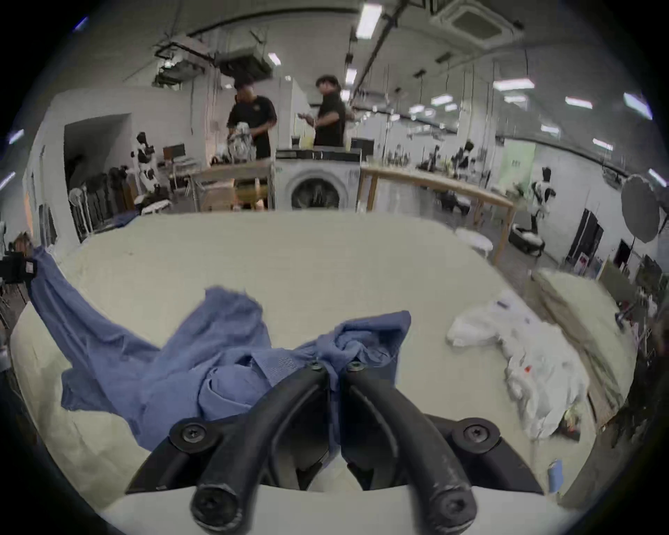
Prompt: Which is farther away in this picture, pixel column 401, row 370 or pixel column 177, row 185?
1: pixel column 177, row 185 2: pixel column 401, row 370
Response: 1

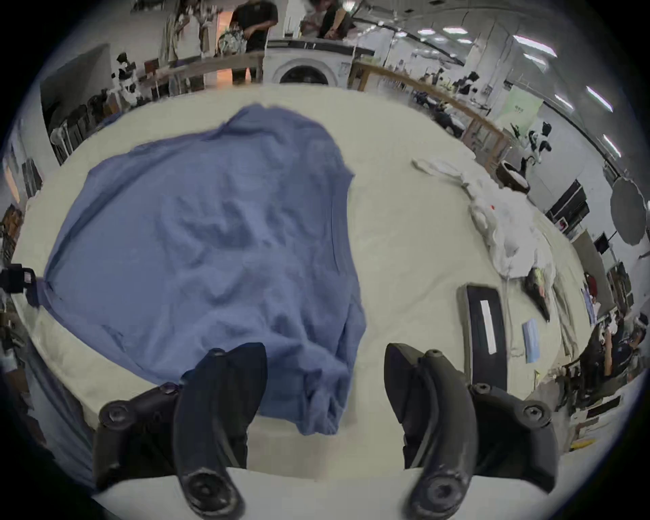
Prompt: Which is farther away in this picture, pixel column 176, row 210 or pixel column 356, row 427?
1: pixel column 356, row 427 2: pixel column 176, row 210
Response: 2

